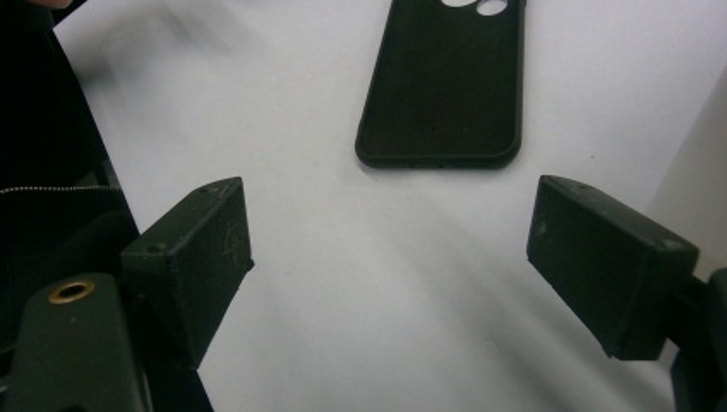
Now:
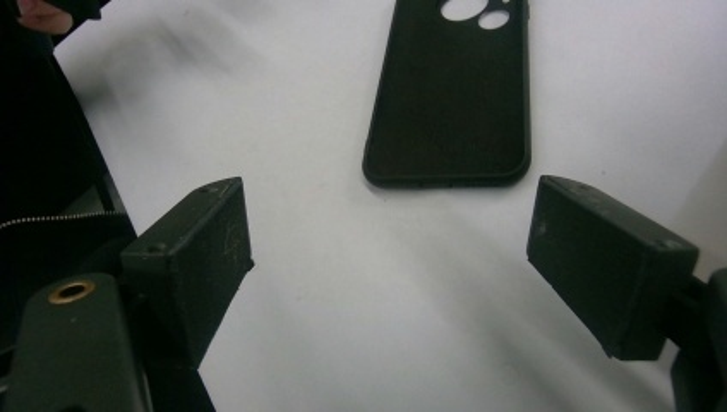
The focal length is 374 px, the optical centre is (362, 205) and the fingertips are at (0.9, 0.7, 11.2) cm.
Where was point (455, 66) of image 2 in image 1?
[451, 50]
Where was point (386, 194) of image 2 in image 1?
[378, 174]
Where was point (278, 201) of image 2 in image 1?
[272, 180]
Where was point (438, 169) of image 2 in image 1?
[429, 149]
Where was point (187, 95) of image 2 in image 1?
[186, 74]
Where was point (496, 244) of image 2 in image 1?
[486, 226]
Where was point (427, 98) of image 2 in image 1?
[422, 81]
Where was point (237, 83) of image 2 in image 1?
[236, 64]
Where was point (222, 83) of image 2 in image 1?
[221, 63]
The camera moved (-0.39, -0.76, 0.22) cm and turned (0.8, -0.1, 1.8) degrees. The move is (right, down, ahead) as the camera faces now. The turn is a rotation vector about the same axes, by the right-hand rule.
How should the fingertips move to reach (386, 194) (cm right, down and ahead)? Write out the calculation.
Match in image 1: (378, 174)
Lens distortion: small
Without the rotation = (378, 174) rotated by (-0.8, 0.1, -1.8) degrees = (378, 179)
Disparity in y = 179 - 194 = -15 px
Pixels from centre = 179 - 205 = -26 px
Depth = (focal length * move down - pixels from centre * move ahead) / disparity = (374 * (-0.76) - (-26) * 0.22) / (-15) = (-284.24 - (-5.72)) / (-15) = -278.52 / (-15) = 18.6 cm
Right of the camera = (x - centre x) * depth / focal length = (386 - 362) * 18.6 / 374 = 1.2 cm
Down from the camera = (y - centre y) * depth / focal length = (194 - 205) * 18.6 / 374 = -0.5 cm
From the fingertips = (right, down, depth) - fingertips = (1.2, -0.5, 18.6) - (0.9, 0.7, 11.2) = (0.3, -1.2, 7.4) cm
Would the fingertips close on that exact spot? no
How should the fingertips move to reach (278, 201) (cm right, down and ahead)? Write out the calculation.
Match in image 1: (272, 180)
Lens distortion: small
Without the rotation = (272, 180) rotated by (-0.8, 0.1, -1.8) degrees = (272, 188)
Disparity in y = 188 - 201 = -13 px
Pixels from centre = 188 - 205 = -17 px
Depth = (focal length * move down - pixels from centre * move ahead) / disparity = (374 * (-0.76) - (-17) * 0.22) / (-13) = (-284.24 - (-3.74)) / (-13) = -280.5 / (-13) = 21.6 cm
Right of the camera = (x - centre x) * depth / focal length = (278 - 362) * 21.6 / 374 = -4.9 cm
Down from the camera = (y - centre y) * depth / focal length = (201 - 205) * 21.6 / 374 = -0.2 cm
From the fingertips = (right, down, depth) - fingertips = (-4.9, -0.2, 21.6) - (0.9, 0.7, 11.2) = (-5.8, -0.9, 10.4) cm
Would the fingertips close on that exact spot? no
